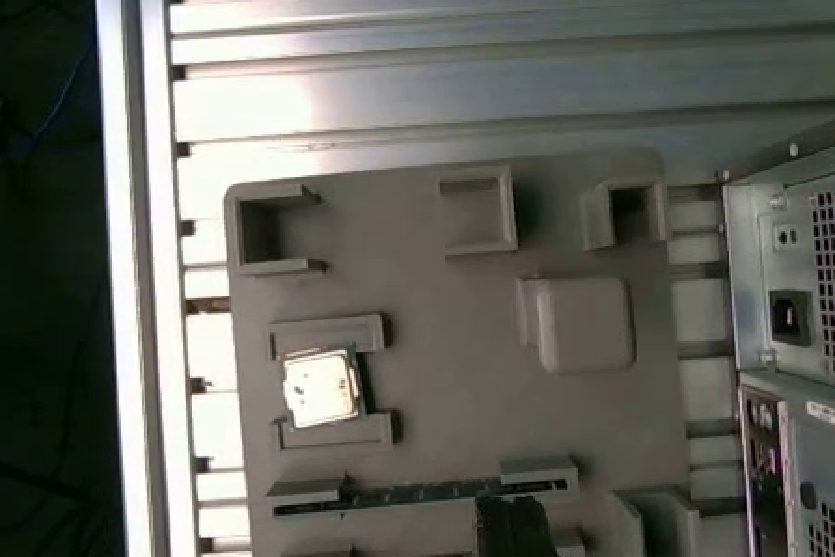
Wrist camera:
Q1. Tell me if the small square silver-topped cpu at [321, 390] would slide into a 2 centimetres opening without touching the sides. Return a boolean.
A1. false

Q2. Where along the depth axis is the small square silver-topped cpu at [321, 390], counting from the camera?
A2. 34.7 centimetres

